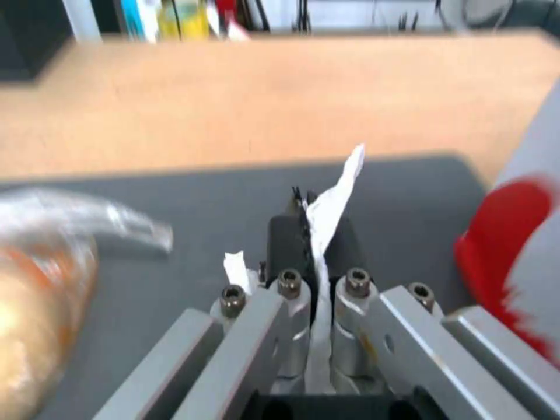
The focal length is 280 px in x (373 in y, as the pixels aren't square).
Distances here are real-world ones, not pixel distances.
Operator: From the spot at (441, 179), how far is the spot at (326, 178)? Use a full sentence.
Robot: The direct distance between the spot at (441, 179) and the spot at (326, 178) works out to 0.116 m.
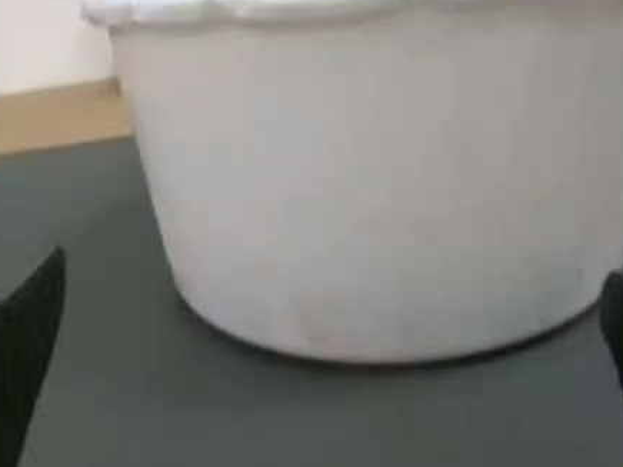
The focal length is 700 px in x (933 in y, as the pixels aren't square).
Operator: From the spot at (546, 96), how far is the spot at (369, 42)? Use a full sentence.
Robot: The direct distance between the spot at (546, 96) and the spot at (369, 42) works out to 0.053 m.
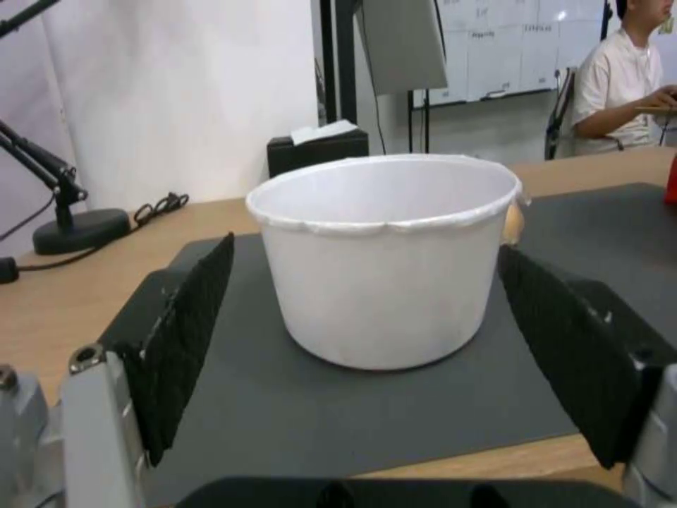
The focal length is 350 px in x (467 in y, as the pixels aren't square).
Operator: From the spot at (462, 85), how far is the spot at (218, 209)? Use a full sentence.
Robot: The direct distance between the spot at (462, 85) and the spot at (218, 209) works out to 2.557 m.
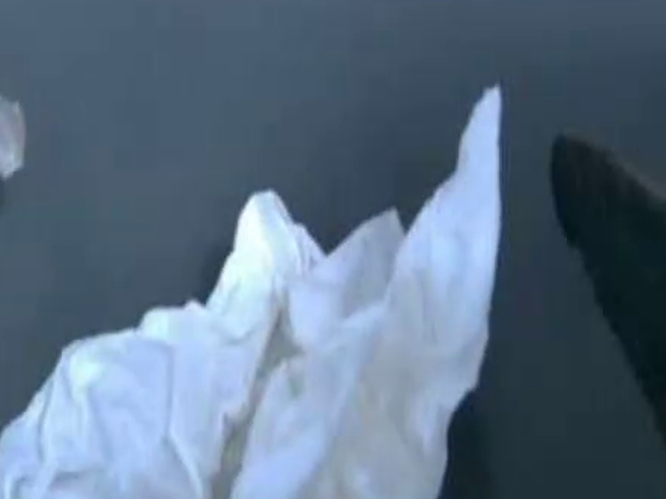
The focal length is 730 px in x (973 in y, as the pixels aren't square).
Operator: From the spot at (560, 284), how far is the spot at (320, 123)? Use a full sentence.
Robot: The direct distance between the spot at (560, 284) and the spot at (320, 123) works out to 0.060 m.
